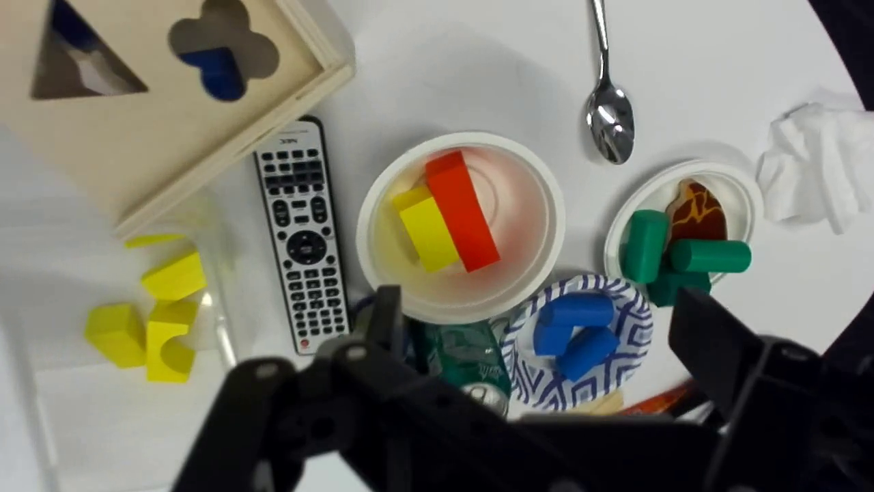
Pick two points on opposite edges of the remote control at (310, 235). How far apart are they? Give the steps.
True span ≈ 4.9 cm
Edges: (271, 240), (335, 232)
Apparent span = √((335 - 271)² + (240 - 232)²) = 64 px
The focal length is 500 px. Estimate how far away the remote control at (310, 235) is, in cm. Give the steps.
Distance = focal length × true span / apparent span = 500 × 4.9 / 64 = 38.3 cm
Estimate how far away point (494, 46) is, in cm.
36.5
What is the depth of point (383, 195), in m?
0.348
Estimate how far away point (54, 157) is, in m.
0.229
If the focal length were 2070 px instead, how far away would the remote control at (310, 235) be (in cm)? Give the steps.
Distance = focal length × true span / apparent span = 2070 × 4.9 / 64 = 158.5 cm
